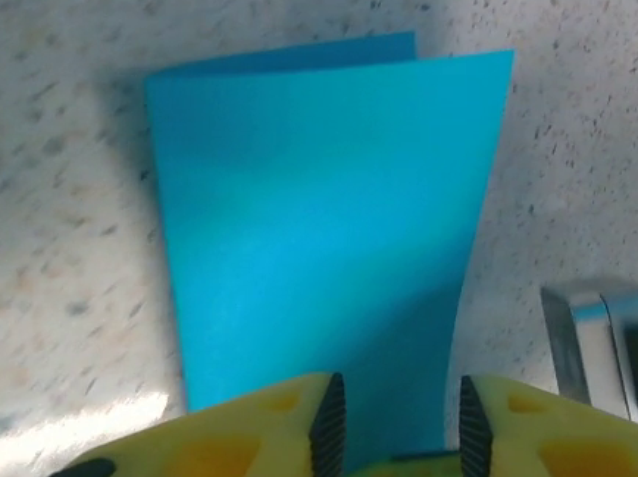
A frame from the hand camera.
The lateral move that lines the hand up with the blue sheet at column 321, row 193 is 0.023 m left.
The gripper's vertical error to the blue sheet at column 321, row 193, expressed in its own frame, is 0.001 m up.
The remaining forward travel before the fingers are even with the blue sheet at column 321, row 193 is 0.072 m.
